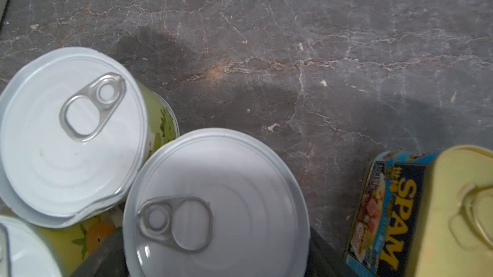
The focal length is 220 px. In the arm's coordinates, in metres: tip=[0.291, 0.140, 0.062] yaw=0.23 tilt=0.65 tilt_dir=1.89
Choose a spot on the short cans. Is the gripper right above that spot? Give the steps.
Short cans: pixel (216, 201)
Where the gripper would land: (211, 242)
Gap right in the picture ≈ 0.002 m
Gap up in the picture ≈ 0.019 m
Picture right, in the arm's axes = (cos(yaw), sin(yaw)) = (cos(0.23), sin(0.23)) = (0.974, 0.228)
Picture up, in the arm's axes = (-sin(yaw), cos(yaw)) = (-0.228, 0.974)
Move = gap right × picture right + gap up × picture up = 0.002 × (0.974, 0.228) + 0.019 × (-0.228, 0.974) = (-0.002, 0.019) m
Target = tip + move = (0.291, 0.140) + (-0.002, 0.019) = (0.289, 0.159) m
Length of the move = √((-0.002)² + 0.019²) = 0.019 m
Lined up (within 0.02 m)? 0.019 < 0.02, so yes
